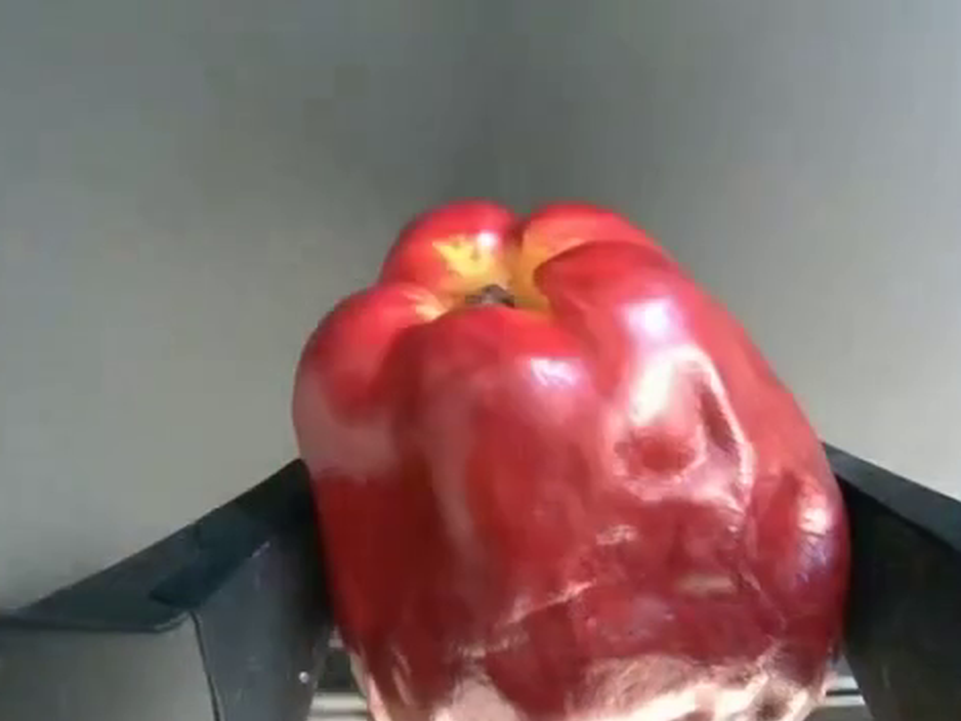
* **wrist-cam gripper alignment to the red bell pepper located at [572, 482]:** 0.6 centimeters left, 2.2 centimeters up
